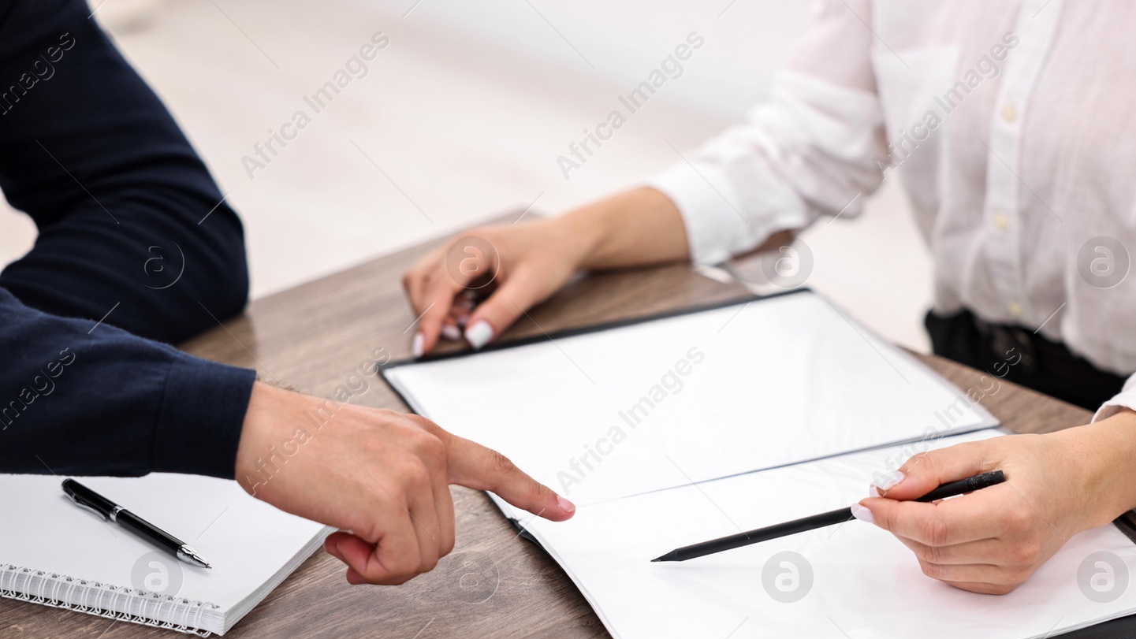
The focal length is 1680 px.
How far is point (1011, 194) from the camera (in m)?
1.175
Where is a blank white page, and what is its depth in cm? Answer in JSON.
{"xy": [839, 599], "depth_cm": 82.7}
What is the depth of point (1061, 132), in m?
1.125
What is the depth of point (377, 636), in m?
0.814
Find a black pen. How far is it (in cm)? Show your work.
Position in the image: (819, 521)
Edge pixels: (653, 561), (1006, 478)
Size in the image = √((1006 - 653)² + (561 - 478)²) = 363 px
True size ≈ 18.4 cm
Distance from the camera = focal length × true size / size in the image = 1680 × 18.4 / 363 = 85.2 cm
